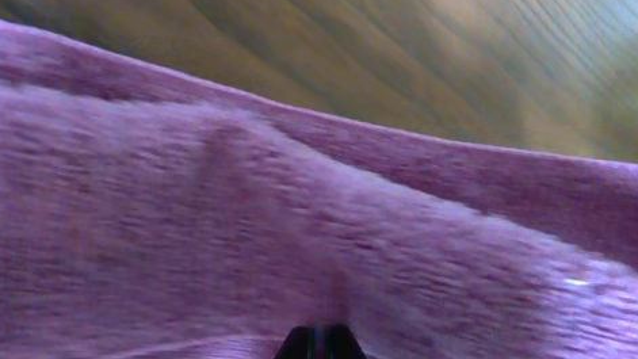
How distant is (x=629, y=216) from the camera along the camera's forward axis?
0.111 metres

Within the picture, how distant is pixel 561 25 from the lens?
0.727 feet

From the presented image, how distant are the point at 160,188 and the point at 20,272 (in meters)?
0.030

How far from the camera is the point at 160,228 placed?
0.093 metres

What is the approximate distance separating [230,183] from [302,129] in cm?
2.5

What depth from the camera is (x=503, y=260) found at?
0.352 feet

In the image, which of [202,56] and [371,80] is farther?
[371,80]

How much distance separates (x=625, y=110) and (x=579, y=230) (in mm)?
238

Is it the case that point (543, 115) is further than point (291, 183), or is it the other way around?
point (543, 115)

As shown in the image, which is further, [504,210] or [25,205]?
[504,210]

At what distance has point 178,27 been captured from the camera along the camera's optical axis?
0.100 meters

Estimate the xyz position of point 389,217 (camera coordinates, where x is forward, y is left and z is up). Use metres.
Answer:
(0.106, -0.017, -0.009)

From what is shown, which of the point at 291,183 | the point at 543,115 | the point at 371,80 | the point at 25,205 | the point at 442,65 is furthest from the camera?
the point at 543,115

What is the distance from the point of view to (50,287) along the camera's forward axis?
8.4 cm

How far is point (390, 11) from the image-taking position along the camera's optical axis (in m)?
0.143

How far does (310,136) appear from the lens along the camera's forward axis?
0.365 feet

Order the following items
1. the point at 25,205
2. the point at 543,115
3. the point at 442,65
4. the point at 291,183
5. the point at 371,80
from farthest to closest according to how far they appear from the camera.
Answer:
the point at 543,115 > the point at 442,65 > the point at 371,80 > the point at 291,183 > the point at 25,205

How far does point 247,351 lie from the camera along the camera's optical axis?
3.98 inches

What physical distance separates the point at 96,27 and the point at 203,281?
0.057 meters

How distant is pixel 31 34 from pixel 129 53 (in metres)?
0.018

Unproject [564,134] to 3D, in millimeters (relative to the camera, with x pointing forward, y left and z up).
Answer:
(239, -133, 24)

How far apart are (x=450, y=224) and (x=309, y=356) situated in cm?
5.1

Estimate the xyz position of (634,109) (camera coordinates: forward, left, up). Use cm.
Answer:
(31.0, -22.3, 5.0)
